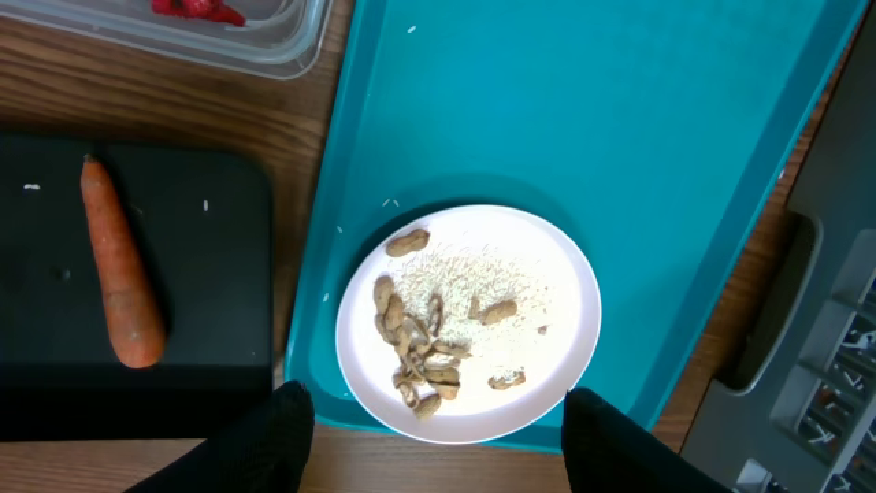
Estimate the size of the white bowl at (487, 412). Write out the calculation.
Real span ≈ 19.1 cm
Opposite edges: (337, 324), (600, 324)
Span in the image = 600 - 337 = 263 px
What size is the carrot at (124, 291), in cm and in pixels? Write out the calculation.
Real span ≈ 12.9 cm
Opposite edges: (86, 156), (146, 365)
Span in the image = sqrt((146 - 86)^2 + (365 - 156)^2) = 217 px
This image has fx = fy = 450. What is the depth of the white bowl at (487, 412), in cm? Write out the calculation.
Depth = focal length * real span / span in the image = 450 * 19.1 / 263 = 32.7 cm
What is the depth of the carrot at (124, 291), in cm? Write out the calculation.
Depth = focal length * real span / span in the image = 450 * 12.9 / 217 = 26.8 cm
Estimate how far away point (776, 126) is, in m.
0.31
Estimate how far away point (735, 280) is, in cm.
35.3
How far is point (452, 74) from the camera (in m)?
0.27
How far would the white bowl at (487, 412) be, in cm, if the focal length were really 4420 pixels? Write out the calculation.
Depth = focal length * real span / span in the image = 4420 * 19.1 / 263 = 321.0 cm
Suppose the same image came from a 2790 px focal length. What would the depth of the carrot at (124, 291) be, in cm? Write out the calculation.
Depth = focal length * real span / span in the image = 2790 * 12.9 / 217 = 165.9 cm
